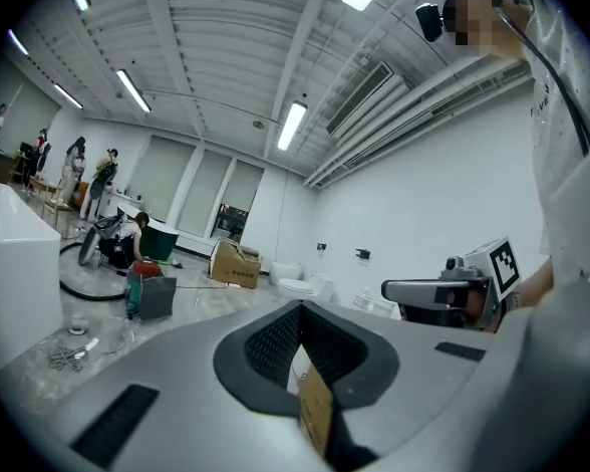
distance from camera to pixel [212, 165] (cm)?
336.6 cm
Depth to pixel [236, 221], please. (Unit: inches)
141.9 in
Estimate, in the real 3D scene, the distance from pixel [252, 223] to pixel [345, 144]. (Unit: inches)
103.8 in
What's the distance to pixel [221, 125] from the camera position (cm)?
266.5 cm
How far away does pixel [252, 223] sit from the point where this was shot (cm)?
358.6 cm
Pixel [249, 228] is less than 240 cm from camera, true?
no
